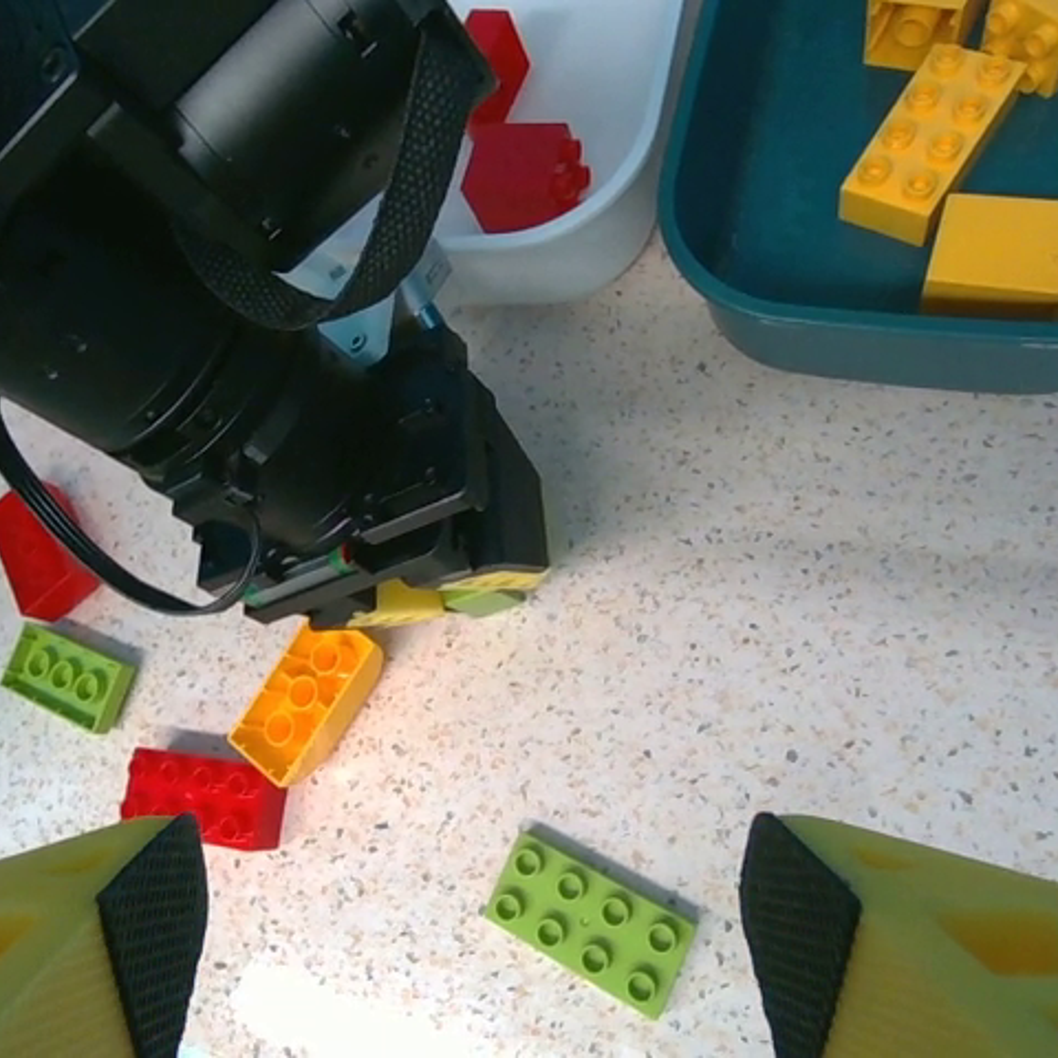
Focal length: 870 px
Please give distance of the green brick located at (x=552, y=902) from the yellow brick located at (x=957, y=98). (Unit: millimeters) Leave out the unit.
=> 307
wondering how long the green brick located at (x=552, y=902) is
(Unit: millimeters) Leave out the unit.
=> 63
Width across the green brick located at (x=552, y=902), please. (Unit: millimeters) Leave out the unit.
=> 31
